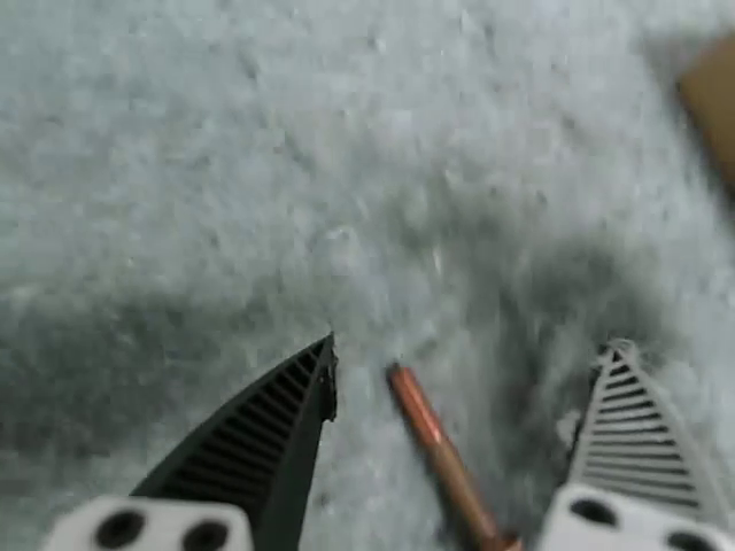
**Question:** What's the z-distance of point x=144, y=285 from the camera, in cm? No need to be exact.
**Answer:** It's 18 cm away.

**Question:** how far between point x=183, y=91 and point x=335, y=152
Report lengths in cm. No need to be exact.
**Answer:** 7 cm

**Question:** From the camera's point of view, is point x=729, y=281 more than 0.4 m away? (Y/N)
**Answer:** N.

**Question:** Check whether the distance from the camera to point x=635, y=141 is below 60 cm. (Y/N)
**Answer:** Y.

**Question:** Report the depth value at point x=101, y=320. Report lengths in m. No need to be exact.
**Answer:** 0.17 m or so.

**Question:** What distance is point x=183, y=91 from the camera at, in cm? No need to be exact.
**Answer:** Point x=183, y=91 sits about 22 cm away.

